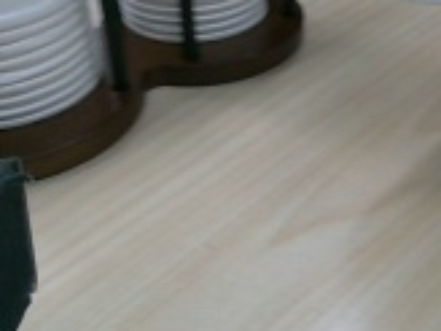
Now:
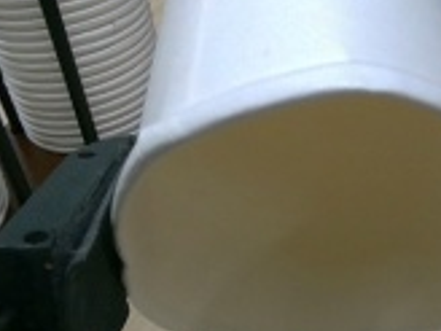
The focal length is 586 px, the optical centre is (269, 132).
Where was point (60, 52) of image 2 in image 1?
out of view
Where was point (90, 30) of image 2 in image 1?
out of view
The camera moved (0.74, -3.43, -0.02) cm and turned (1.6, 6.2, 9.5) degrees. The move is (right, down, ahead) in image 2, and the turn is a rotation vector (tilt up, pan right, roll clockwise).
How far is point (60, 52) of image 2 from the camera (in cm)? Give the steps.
Same point in image 1: out of view, so can't triangulate
Depth by eye ≈ 22.9 cm
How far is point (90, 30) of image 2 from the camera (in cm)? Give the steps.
Same point in image 1: out of view, so can't triangulate
Depth by eye ≈ 24.6 cm
